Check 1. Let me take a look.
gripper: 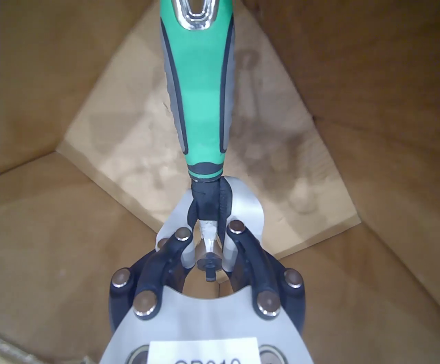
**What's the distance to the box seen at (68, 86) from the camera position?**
12.2 centimeters

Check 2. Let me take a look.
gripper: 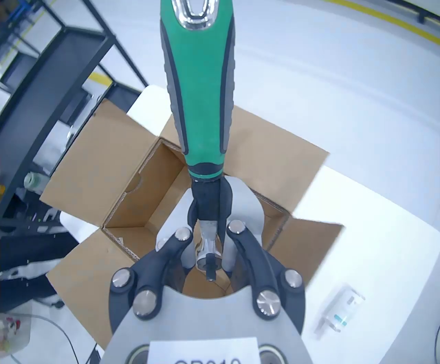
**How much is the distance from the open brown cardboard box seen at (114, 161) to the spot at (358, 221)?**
57.0 centimeters

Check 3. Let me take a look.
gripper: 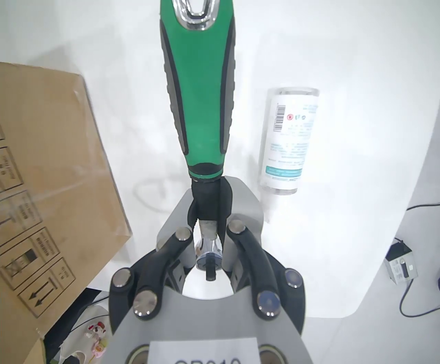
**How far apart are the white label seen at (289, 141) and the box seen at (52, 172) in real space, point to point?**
23.3 centimeters

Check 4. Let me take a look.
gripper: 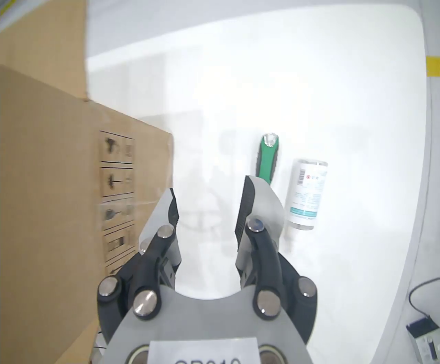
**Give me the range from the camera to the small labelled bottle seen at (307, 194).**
22.0 centimeters

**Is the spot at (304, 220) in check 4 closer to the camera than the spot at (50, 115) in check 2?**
yes

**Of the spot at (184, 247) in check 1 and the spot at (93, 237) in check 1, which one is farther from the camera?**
the spot at (93, 237) in check 1

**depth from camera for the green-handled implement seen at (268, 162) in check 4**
23.8 centimeters

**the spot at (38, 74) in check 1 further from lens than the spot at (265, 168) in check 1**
no

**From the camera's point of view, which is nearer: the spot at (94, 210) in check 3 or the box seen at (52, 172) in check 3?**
the box seen at (52, 172) in check 3

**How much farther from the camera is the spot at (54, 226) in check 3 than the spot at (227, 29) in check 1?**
10.8 centimeters

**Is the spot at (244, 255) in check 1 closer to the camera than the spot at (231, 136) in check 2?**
yes

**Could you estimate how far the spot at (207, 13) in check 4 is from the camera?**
26.2 centimeters

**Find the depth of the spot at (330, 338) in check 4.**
26.0 centimeters

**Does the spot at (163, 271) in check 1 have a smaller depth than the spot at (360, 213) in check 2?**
yes

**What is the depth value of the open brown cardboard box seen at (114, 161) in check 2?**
33.8 centimeters

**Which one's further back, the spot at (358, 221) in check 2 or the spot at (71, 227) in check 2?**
the spot at (71, 227) in check 2

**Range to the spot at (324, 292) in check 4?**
25.6 centimeters

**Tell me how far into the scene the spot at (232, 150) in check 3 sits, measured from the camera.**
19.2 centimeters

